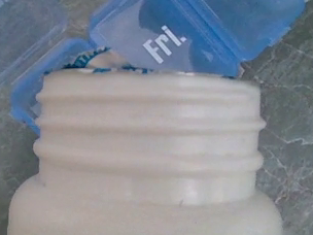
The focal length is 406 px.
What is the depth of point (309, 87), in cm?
14.4
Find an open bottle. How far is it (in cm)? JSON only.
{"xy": [146, 188], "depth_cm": 5.5}
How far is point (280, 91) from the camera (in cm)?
14.2
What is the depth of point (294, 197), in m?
0.142
